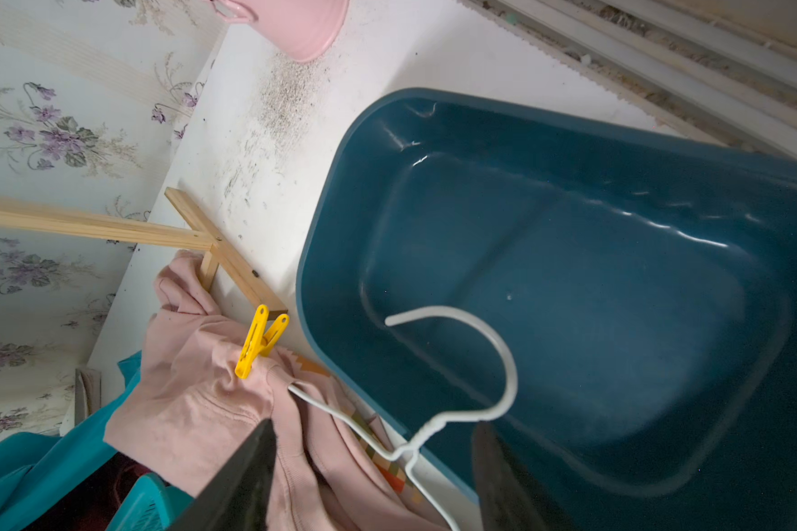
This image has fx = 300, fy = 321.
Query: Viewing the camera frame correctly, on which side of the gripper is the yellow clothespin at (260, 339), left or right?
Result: Left
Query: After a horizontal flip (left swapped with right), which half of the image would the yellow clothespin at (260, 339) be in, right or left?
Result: Right
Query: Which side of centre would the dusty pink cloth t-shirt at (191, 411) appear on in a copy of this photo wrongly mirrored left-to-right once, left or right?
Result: Right
